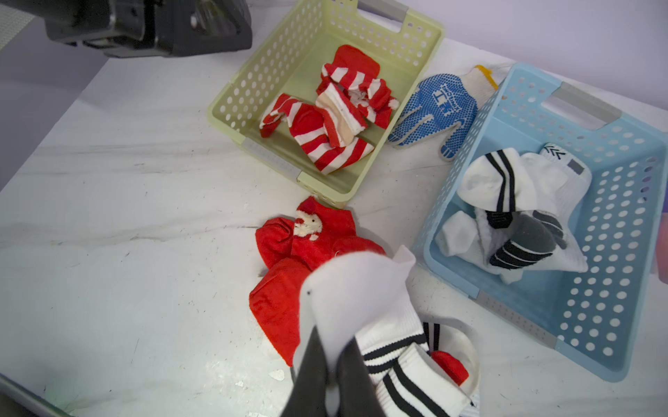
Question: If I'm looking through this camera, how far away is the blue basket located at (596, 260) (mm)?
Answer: 292 mm.

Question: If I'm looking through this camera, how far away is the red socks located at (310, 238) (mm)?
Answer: 300 mm.

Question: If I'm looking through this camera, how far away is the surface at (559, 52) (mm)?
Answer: 410 mm.

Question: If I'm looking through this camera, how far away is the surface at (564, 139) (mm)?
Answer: 353 mm.

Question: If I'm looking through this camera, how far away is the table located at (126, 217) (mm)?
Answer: 336 mm.

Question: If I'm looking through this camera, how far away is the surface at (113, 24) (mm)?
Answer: 114 mm.

